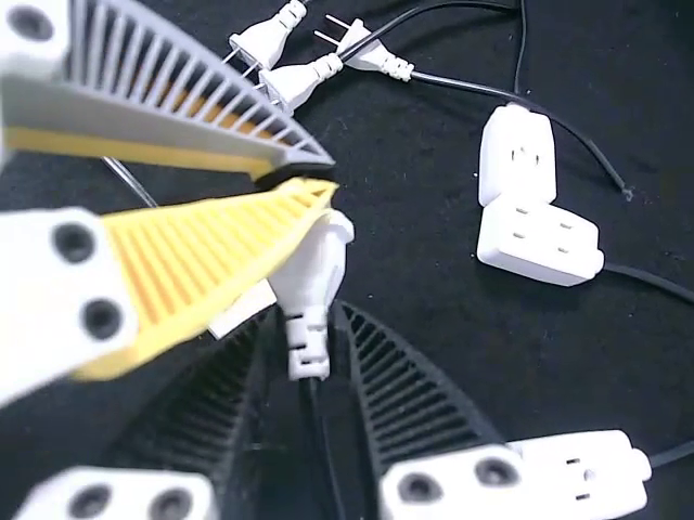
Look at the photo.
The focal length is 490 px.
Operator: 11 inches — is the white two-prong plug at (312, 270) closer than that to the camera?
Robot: Yes.
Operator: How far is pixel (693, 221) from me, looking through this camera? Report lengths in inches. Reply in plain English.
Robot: Pixel (693, 221) lies at roughly 10.0 inches from the camera.
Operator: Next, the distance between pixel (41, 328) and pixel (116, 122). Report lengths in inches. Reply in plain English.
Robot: From pixel (41, 328) to pixel (116, 122) it is 1.6 inches.
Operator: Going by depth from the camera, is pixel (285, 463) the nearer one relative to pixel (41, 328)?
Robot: No.
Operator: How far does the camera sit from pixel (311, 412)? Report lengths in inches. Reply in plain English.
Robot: Pixel (311, 412) appears at a camera distance of 4.5 inches.
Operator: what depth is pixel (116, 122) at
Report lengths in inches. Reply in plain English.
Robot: The camera sees pixel (116, 122) at a depth of 3.5 inches.
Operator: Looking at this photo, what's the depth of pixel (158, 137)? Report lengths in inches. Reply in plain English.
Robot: Pixel (158, 137) has a depth from the camera of 3.8 inches.
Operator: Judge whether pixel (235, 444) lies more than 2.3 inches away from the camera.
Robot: Yes.
